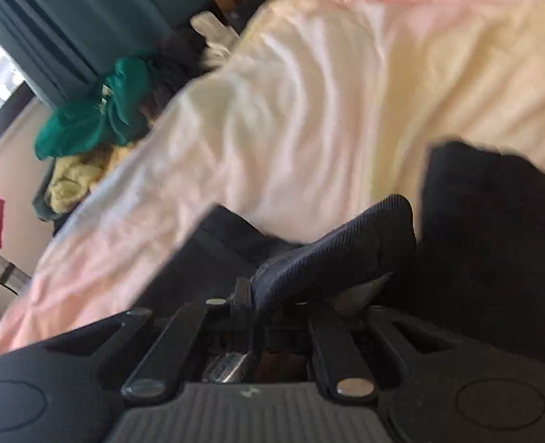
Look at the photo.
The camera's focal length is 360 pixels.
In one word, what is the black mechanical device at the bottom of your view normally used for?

Gripping

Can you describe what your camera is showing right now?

My gripper is at the bottom of the view, with a piece of dark fabric bunched up between its fingers. Behind it is a large, rumpled, pale cloth with soft pink and cream tones. At the upper left there are some smaller crumpled items, including a green one and a yellowish one.

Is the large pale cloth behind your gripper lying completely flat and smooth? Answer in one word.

No

Is the point seen at (342, 95) set back farther from the camera than pixel (499, 62)?

yep

